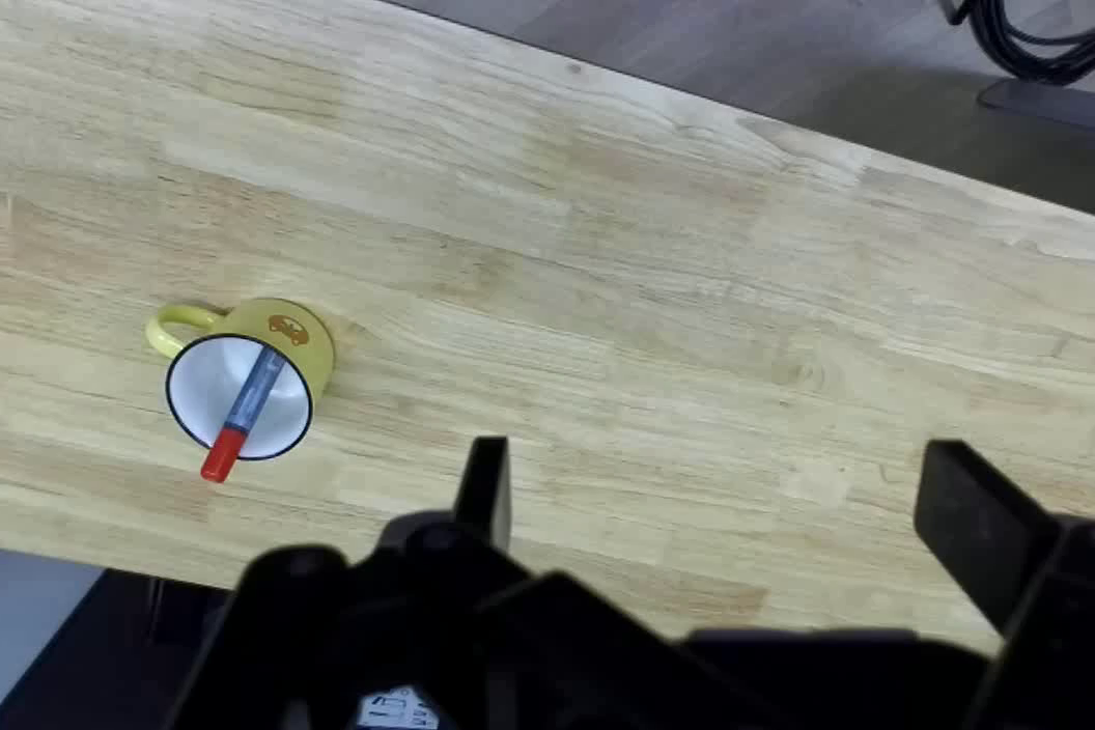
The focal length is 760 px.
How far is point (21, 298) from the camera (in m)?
0.566
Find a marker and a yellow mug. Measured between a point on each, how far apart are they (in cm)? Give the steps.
Marker: at (243, 416), depth ≈ 52.8 cm
Yellow mug: at (265, 323), depth ≈ 52.6 cm
Gap across the image ≈ 6.7 cm
Depth gap = 52.8 − 52.6 = 0.2 cm
Straight-line distance = √(gap across the image² + depth gap²) = √(6.7² + 0.2²) = 6.7 cm
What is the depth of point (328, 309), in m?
0.578
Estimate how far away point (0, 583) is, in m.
1.254
